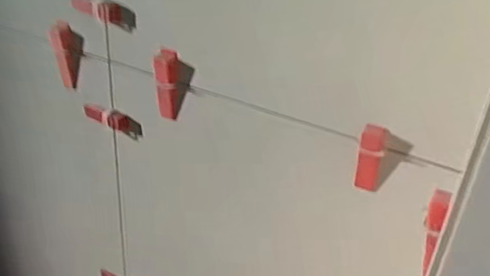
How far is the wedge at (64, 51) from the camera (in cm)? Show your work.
Edges: (56, 23), (76, 86)
Physical span ≈ 8.5 cm
Span in pixels = √((76 − 56)² + (86 − 23)²) = 66 px
Focal length ≈ 520 px
Depth = focal length × physical span / span in pixels = 520 × 8.5 / 66 = 67.0 cm
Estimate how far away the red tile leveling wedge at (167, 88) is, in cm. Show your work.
Edges: (165, 48), (165, 118)
Physical span ≈ 8.3 cm
Span in pixels = 118 − 48 = 70 px
Depth = focal length × physical span / span in pixels = 520 × 8.3 / 70 = 61.7 cm
